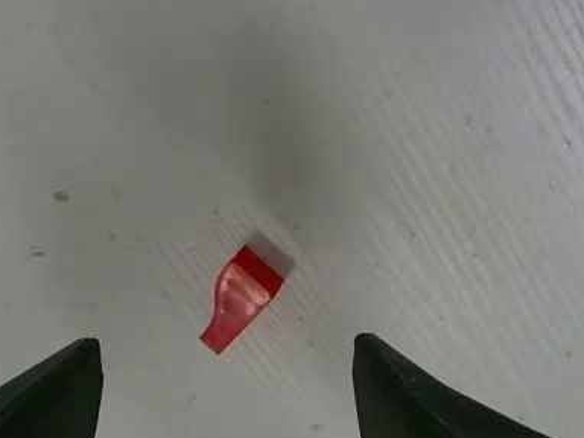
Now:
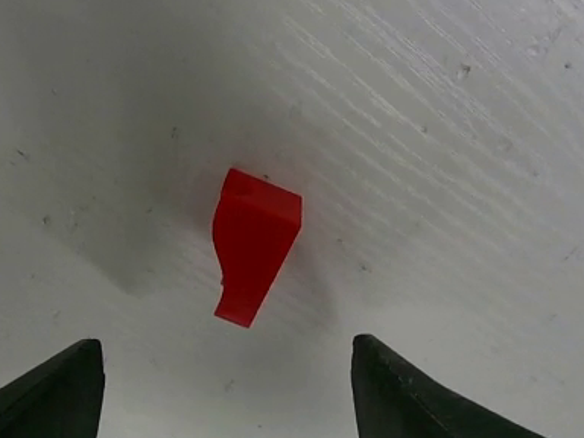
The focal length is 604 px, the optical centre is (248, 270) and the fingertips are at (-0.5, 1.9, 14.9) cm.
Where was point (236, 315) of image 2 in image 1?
[213, 343]
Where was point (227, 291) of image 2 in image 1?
[213, 324]
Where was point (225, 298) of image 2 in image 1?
[210, 329]
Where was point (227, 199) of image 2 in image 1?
[232, 266]
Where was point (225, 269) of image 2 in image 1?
[216, 310]
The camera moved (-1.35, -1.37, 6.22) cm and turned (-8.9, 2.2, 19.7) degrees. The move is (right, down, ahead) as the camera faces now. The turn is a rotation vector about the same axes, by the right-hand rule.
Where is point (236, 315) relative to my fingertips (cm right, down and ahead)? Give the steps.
In image 1: (213, 343)
Lens distortion: small
Corrected for the turn = (213, 343) rotated by (8.9, -2.2, -19.7) degrees = (201, 262)
Disparity in y = 262 - 315 = -53 px
Pixels from centre = 262 - 270 = -8 px
Depth = (focal length * move down - pixels from centre * move ahead) / disparity = (604 * (-1.37) - (-8) * 6.22) / (-53) = (-827.48 - (-49.76)) / (-53) = -777.72 / (-53) = 14.7 cm
Right of the camera = (x - centre x) * depth / focal length = (236 - 248) * 14.7 / 604 = -0.3 cm
Down from the camera = (y - centre y) * depth / focal length = (315 - 270) * 14.7 / 604 = 1.1 cm
Offset = (right, down, depth) - fingertips = (-0.3, 1.1, 14.7) - (-0.5, 1.9, 14.9) = (0.2, -0.8, -0.2) cm
Would the fingertips close on that exact spot? yes
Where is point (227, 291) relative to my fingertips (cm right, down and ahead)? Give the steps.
In image 1: (213, 324)
Lens distortion: small
Corrected for the turn = (213, 324) rotated by (8.9, -2.2, -19.7) degrees = (195, 244)
Disparity in y = 244 - 291 = -47 px
Pixels from centre = 244 - 270 = -26 px
Depth = (focal length * move down - pixels from centre * move ahead) / disparity = (604 * (-1.37) - (-26) * 6.22) / (-47) = (-827.48 - (-161.72)) / (-47) = -665.76 / (-47) = 14.2 cm
Right of the camera = (x - centre x) * depth / focal length = (227 - 248) * 14.2 / 604 = -0.5 cm
Down from the camera = (y - centre y) * depth / focal length = (291 - 270) * 14.2 / 604 = 0.5 cm
Offset = (right, down, depth) - fingertips = (-0.5, 0.5, 14.2) - (-0.5, 1.9, 14.9) = (0.0, -1.4, -0.7) cm
Would the fingertips close on that exact spot? maybe
